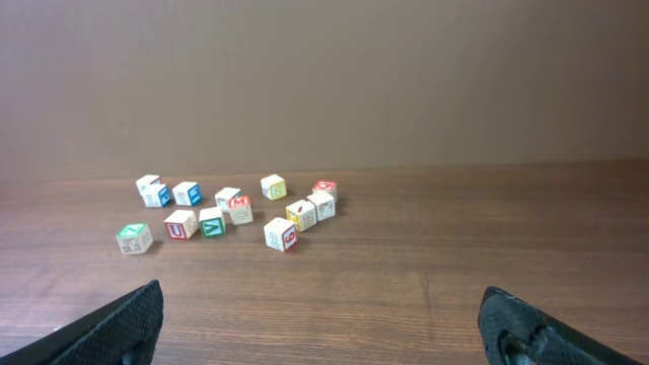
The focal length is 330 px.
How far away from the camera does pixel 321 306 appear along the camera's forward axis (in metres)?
0.334

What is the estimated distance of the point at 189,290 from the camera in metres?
0.372

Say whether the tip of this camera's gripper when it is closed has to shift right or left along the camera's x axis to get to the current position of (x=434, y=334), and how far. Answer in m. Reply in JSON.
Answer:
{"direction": "right", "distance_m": 0.102}

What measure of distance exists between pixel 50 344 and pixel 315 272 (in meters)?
0.332

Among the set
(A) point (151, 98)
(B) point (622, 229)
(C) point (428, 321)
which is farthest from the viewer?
(A) point (151, 98)

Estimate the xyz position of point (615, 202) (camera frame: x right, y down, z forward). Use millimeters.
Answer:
(414, 29, 458)

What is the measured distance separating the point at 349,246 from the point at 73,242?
407mm

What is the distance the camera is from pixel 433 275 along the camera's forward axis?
0.359 m

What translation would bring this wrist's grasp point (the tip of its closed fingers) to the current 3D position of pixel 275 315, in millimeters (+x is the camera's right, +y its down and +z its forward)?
(-46, 99, 234)

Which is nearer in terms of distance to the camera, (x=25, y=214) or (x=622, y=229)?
(x=622, y=229)

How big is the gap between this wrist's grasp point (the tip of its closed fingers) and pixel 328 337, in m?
0.233

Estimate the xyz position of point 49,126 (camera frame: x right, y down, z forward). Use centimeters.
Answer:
(-55.2, -11.3, 66.1)

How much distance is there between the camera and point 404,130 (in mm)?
597

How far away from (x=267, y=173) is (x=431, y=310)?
419 mm

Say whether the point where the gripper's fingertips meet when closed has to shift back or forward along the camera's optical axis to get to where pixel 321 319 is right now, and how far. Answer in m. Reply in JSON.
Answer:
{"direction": "forward", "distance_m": 0.224}

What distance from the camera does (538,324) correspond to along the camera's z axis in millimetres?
70

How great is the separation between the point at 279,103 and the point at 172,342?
415 millimetres

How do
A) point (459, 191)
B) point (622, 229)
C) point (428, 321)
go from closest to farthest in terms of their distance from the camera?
point (428, 321), point (622, 229), point (459, 191)

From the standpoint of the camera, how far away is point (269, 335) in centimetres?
30.9

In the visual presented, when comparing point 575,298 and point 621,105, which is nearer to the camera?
point 575,298

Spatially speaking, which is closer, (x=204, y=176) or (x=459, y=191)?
(x=459, y=191)

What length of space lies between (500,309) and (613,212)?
0.492m

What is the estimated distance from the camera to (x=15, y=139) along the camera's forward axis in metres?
0.681

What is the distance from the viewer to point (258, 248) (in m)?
0.430

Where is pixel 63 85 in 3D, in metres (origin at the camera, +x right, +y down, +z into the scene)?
(-0.490, -0.183, 0.619)

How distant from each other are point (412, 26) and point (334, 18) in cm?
12.5

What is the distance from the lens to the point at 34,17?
1.863 ft
